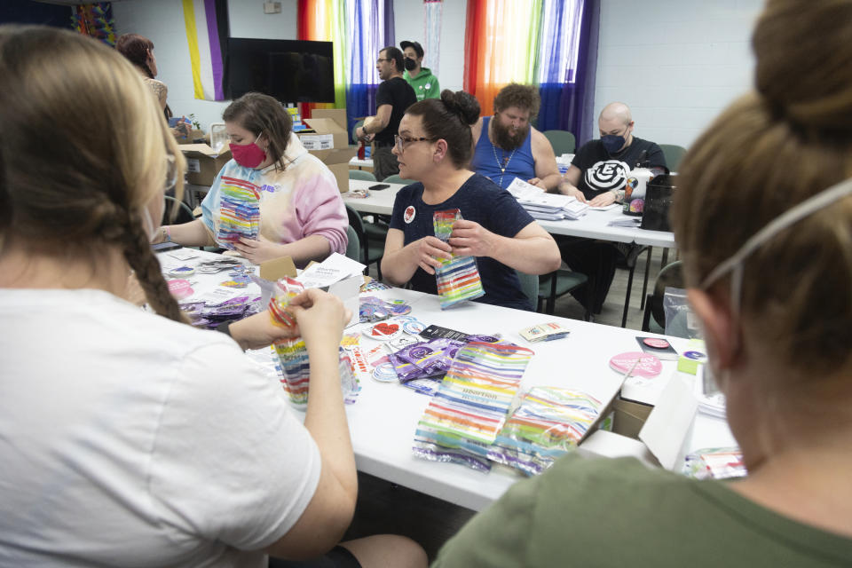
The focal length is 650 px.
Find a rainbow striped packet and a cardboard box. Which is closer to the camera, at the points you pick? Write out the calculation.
Rainbow striped packet: at (471, 404), depth ≈ 102.9 cm
Cardboard box: at (648, 428), depth ≈ 92.4 cm
Comparison: 92.4 < 102.9
Closer to the camera: cardboard box
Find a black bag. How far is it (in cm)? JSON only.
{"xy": [658, 202], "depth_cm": 239.1}
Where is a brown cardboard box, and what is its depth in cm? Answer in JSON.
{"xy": [330, 142], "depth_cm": 306.2}
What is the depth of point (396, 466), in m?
1.026
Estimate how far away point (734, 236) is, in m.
0.565
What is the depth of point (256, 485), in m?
0.780
